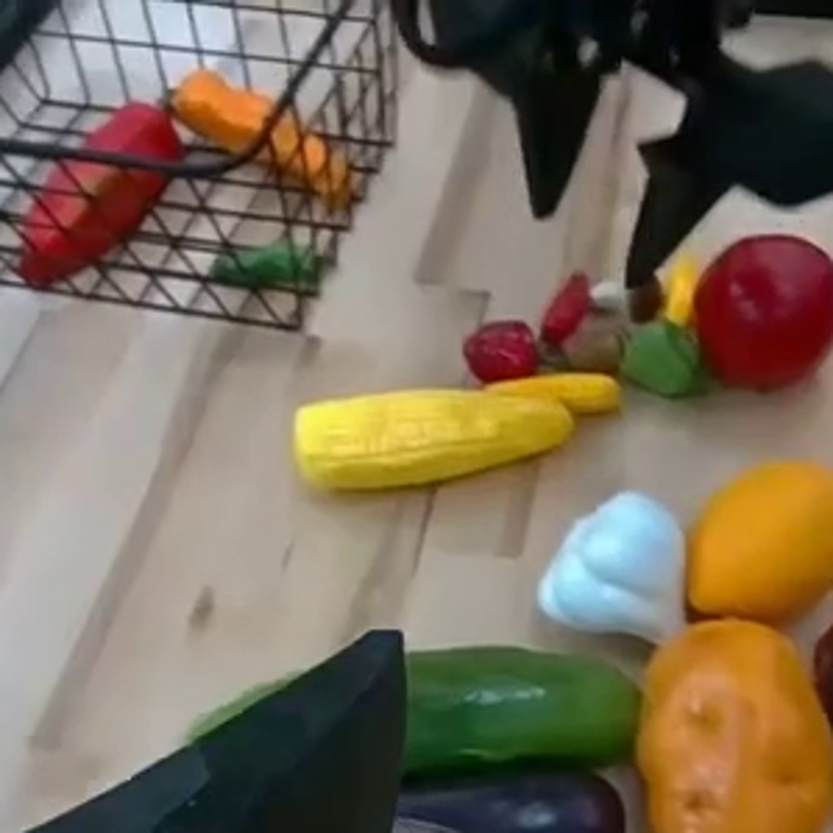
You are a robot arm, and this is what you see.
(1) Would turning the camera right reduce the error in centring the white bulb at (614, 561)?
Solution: yes
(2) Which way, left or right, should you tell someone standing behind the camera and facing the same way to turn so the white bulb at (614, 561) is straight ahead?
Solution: right
